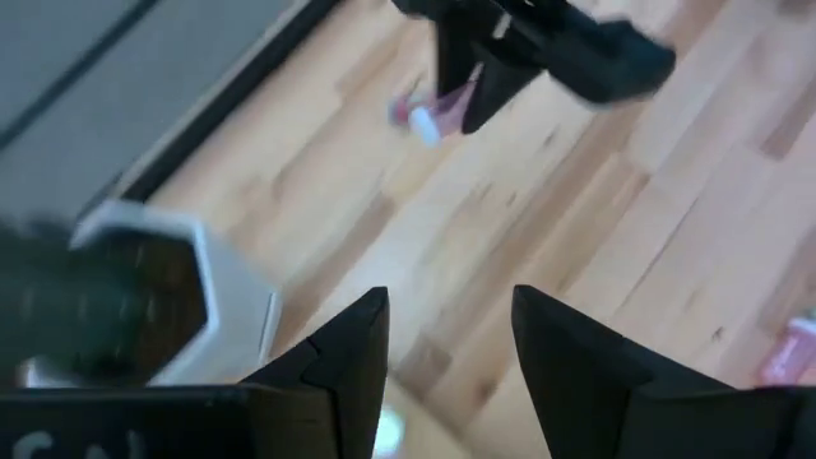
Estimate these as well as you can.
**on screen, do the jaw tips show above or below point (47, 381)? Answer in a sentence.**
In the image, the jaw tips are above point (47, 381).

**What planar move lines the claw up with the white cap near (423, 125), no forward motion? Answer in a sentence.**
In the wrist camera view, aligning the jaws with the white cap near (423, 125) takes a move of 3 mm to the left and 31 mm up.

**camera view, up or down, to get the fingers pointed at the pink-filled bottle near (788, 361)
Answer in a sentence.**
In the wrist camera image, pointing straight at the pink-filled bottle near (788, 361) requires the gripper to move down.

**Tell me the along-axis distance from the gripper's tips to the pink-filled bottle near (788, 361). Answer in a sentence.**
The remaining forward travel before the fingers are even with the pink-filled bottle near (788, 361) is 187 mm.

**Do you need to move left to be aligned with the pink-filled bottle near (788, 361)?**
No

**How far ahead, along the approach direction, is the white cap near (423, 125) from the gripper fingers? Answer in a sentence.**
The forward distance from the fingertips along the gripper's pointing direction to the white cap near (423, 125) is 168 mm.

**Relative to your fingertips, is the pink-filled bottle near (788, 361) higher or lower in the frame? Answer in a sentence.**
In the frame, the pink-filled bottle near (788, 361) appears lower than the fingertips.

